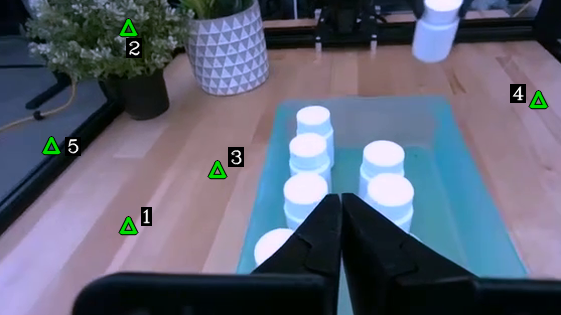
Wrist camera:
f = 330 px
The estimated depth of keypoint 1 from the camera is 36.1 centimeters.
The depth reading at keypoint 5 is 219.3 centimeters.
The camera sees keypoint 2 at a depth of 40.0 centimeters.
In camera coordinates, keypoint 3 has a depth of 41.4 centimeters.
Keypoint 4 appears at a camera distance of 43.9 centimeters.
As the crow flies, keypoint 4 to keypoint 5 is 255.2 centimeters.
